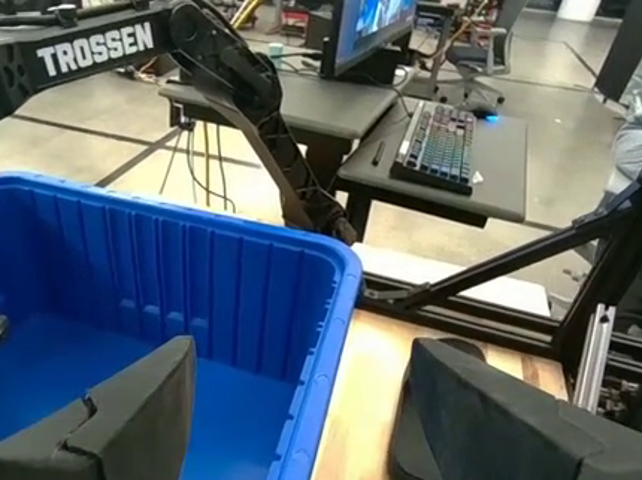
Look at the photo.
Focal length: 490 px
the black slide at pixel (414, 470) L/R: Right.
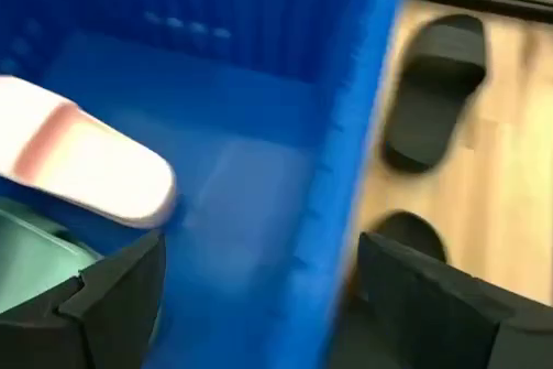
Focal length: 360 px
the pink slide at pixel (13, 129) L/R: Left.
